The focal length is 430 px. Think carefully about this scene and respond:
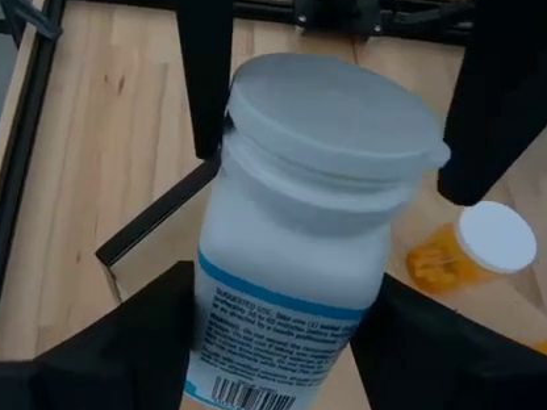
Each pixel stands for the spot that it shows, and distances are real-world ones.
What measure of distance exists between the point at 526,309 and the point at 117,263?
0.291 m

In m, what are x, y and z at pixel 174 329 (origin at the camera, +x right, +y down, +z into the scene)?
(-0.019, 0.023, 0.077)

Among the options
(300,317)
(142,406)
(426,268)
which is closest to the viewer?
(142,406)

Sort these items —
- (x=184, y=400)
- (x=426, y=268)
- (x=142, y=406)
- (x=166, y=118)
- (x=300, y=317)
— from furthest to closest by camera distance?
(x=166, y=118) > (x=184, y=400) > (x=426, y=268) > (x=300, y=317) > (x=142, y=406)

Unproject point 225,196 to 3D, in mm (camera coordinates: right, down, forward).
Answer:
(-9, -2, 76)

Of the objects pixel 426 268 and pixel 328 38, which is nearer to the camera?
pixel 426 268

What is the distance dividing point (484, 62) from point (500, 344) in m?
0.056

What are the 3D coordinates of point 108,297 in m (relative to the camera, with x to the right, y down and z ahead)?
(-0.158, 0.089, 0.392)

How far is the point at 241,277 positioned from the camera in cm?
7.8

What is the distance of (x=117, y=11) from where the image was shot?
539 millimetres

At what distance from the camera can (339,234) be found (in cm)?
7.4

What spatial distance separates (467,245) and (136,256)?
7.80 inches

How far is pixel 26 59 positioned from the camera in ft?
1.522

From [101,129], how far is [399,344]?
455 millimetres

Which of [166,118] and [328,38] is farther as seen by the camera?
[328,38]

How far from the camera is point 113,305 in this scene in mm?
391

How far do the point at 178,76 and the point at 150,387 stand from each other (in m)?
0.500

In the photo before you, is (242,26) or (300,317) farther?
(242,26)

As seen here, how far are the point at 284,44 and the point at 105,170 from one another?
0.298 metres

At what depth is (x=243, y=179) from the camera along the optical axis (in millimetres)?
71

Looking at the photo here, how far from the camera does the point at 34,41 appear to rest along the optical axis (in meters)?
0.476

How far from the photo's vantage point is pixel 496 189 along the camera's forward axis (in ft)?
1.825

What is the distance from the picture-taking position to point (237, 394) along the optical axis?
96mm
